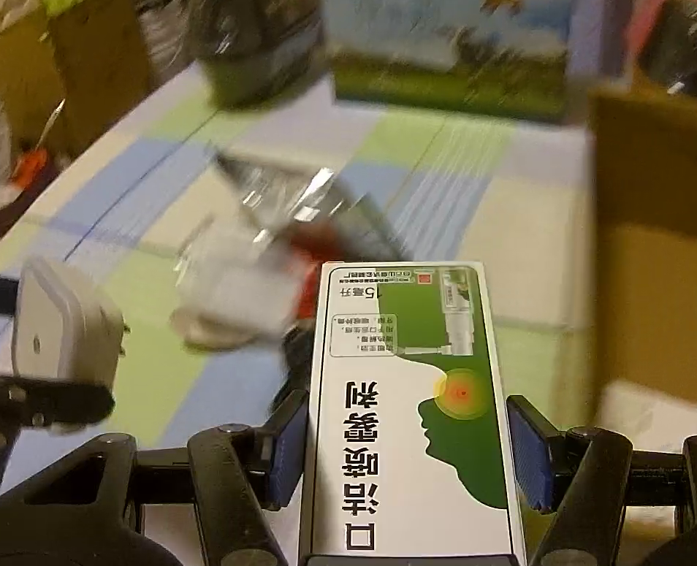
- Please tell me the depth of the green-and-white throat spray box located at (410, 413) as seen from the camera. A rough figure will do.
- The range from the camera to the green-and-white throat spray box located at (410, 413) is 13 centimetres.
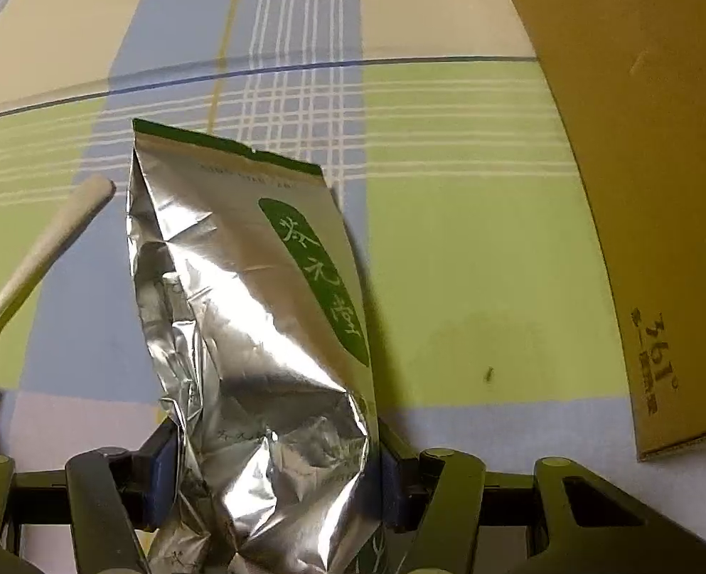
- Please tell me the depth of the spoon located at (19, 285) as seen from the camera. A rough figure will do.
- The range from the camera to the spoon located at (19, 285) is 22 centimetres.
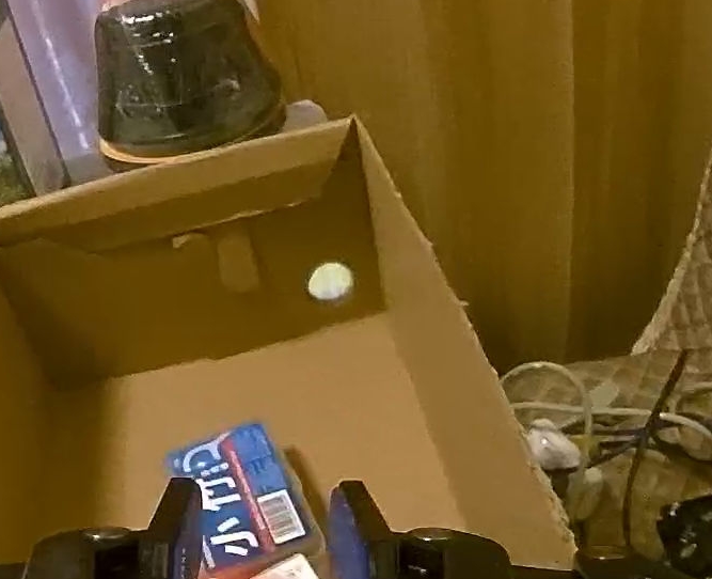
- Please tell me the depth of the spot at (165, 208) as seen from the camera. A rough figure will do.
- The range from the camera to the spot at (165, 208) is 41 centimetres.
